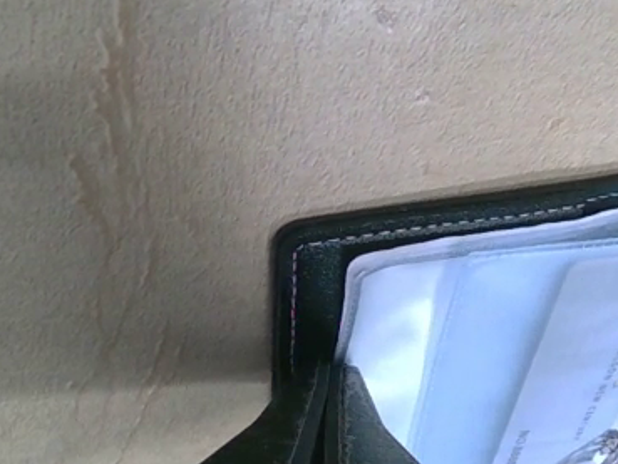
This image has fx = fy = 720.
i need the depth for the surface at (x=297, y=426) about 10.4 centimetres
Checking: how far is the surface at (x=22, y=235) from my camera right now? about 10.7 centimetres
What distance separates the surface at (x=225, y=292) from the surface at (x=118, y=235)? about 2.3 centimetres
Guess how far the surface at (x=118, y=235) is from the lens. about 11.2 centimetres
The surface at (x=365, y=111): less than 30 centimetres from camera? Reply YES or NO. YES
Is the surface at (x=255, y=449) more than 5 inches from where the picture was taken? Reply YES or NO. NO
